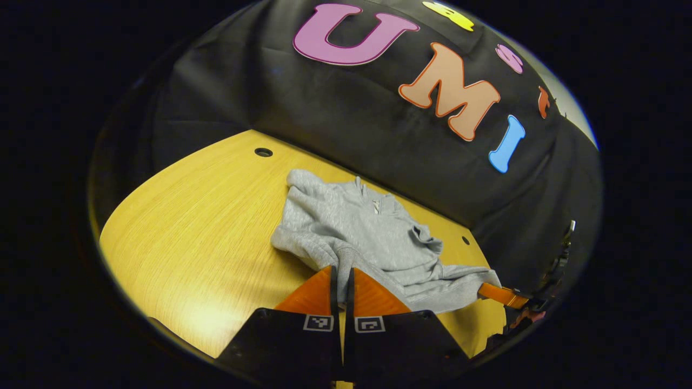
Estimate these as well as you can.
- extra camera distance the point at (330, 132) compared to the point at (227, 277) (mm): 324
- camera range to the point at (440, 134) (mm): 446
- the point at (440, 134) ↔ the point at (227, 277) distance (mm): 628
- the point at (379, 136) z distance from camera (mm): 478
